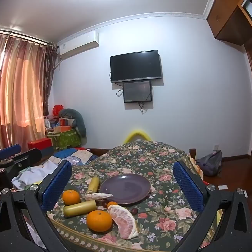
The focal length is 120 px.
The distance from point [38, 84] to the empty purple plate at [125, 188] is 217.0 cm.
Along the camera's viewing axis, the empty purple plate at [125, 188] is 42.7 cm out.
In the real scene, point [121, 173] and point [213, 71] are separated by 184.7 cm, point to point.
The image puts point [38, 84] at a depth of 160.0 cm.
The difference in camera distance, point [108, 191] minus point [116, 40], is -118.5 cm.
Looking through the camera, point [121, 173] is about 56.0 cm away.
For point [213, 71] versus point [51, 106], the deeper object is point [51, 106].
